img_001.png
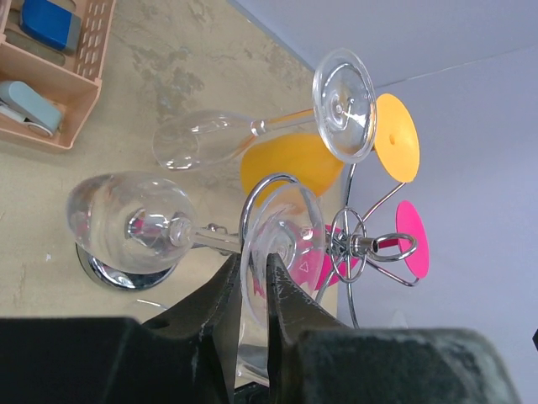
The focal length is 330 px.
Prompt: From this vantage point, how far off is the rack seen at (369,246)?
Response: about 23.5 cm

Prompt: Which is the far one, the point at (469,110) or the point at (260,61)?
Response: the point at (469,110)

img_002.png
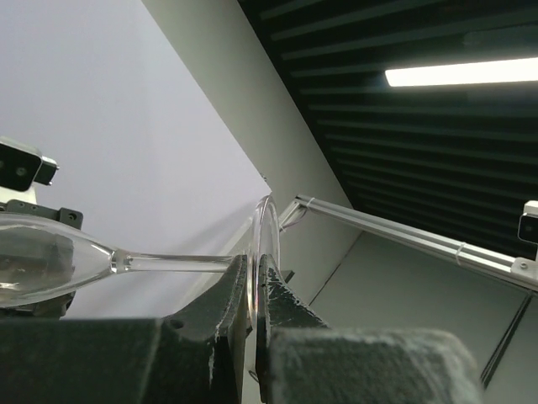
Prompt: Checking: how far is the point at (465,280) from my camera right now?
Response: about 273.3 cm

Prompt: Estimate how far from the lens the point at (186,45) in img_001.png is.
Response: about 52.9 cm

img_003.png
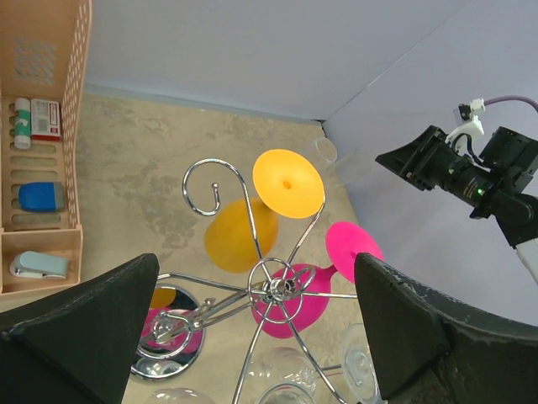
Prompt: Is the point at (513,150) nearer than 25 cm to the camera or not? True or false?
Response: false

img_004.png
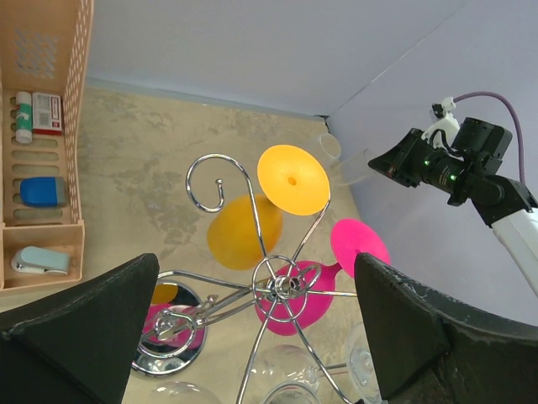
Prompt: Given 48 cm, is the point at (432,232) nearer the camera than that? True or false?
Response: false

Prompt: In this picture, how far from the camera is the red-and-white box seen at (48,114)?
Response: about 51.5 cm

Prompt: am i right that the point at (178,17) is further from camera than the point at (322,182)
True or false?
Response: true

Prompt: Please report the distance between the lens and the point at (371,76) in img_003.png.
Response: about 90.0 cm

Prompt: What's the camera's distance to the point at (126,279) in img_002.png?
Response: about 78.5 cm

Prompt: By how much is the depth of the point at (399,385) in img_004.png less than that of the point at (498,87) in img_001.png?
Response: 67.1 cm

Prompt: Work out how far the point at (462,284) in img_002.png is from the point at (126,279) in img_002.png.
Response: about 279.2 cm

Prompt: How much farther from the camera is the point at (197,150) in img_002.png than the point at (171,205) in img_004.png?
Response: 24.6 cm

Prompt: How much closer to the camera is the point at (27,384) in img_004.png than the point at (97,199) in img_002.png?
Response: 64.3 cm

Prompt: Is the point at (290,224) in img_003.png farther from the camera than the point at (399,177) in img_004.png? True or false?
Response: true

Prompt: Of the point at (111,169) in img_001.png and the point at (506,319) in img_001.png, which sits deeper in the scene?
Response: the point at (506,319) in img_001.png

